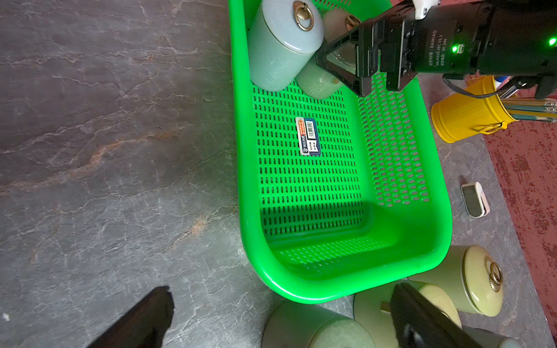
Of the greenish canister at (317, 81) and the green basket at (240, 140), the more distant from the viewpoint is the greenish canister.
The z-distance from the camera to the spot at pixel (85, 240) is 20.3 centimeters.
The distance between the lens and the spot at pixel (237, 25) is 20.3 centimeters.
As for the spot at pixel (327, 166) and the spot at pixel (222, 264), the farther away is the spot at pixel (327, 166).
